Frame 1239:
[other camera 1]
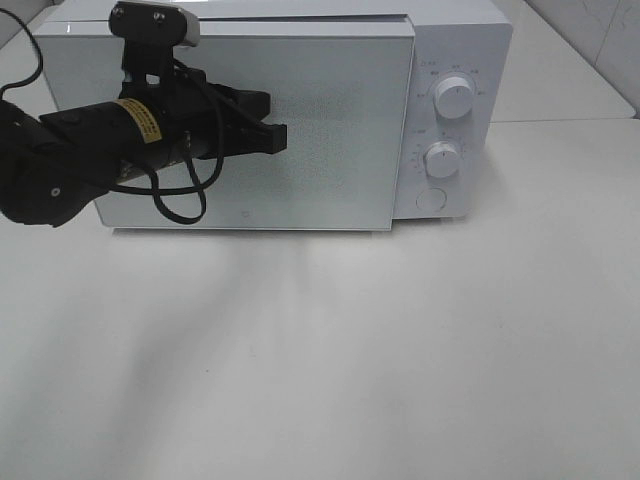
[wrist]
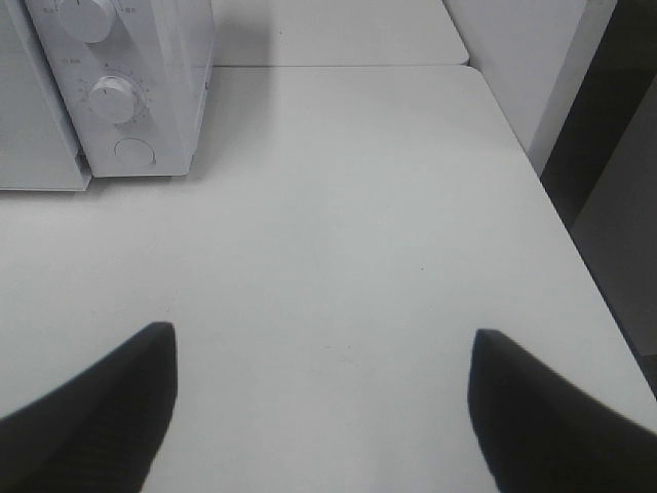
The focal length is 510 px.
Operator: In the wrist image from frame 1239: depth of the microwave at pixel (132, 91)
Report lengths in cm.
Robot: 42.9
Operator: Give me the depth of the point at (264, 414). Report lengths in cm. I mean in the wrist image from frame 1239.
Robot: 35.5
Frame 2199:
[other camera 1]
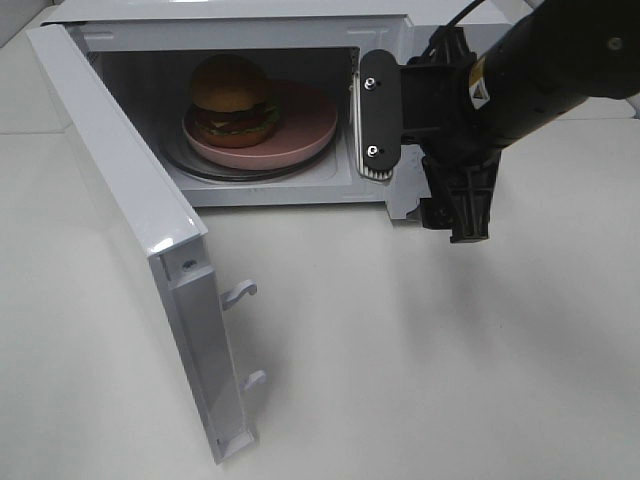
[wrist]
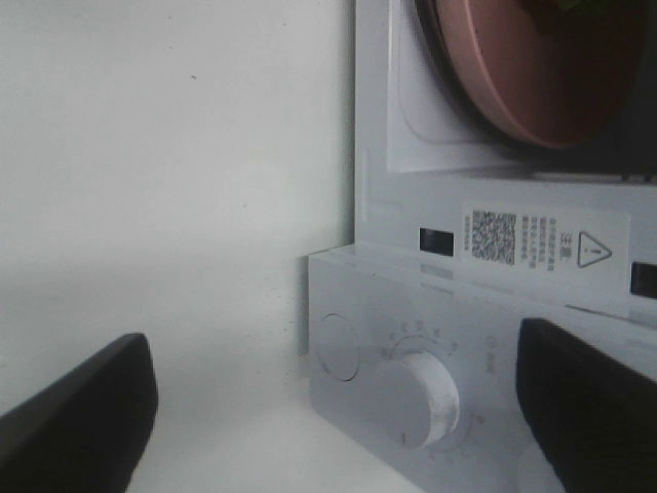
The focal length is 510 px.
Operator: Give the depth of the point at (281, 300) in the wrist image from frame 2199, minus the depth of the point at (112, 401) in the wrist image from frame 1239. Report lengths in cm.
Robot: 21.3
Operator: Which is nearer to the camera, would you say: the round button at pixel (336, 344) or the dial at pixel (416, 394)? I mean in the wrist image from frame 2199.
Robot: dial
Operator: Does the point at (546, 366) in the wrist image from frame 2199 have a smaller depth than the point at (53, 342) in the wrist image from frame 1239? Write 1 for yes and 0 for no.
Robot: 1
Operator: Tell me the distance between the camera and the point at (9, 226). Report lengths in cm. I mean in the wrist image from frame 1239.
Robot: 47.2
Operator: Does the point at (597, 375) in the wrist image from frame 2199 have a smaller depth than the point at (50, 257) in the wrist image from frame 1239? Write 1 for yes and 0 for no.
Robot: 1
